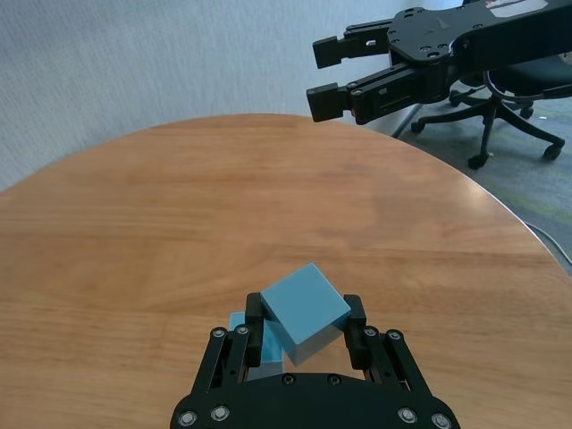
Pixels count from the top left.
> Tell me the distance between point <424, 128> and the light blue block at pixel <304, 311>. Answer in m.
Straight line: 1.86 m.
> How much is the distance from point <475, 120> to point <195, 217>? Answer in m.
Best guess: 1.88 m.
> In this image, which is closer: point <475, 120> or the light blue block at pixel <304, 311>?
The light blue block at pixel <304, 311>, by the look of it.
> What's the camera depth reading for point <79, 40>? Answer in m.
I'd say 0.41 m.
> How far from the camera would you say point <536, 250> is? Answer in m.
Roughly 0.29 m from the viewpoint.
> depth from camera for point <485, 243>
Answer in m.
Roughly 0.30 m.
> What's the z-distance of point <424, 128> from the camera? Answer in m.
I'd estimate 1.79 m.
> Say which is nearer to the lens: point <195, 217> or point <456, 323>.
That's point <456, 323>.
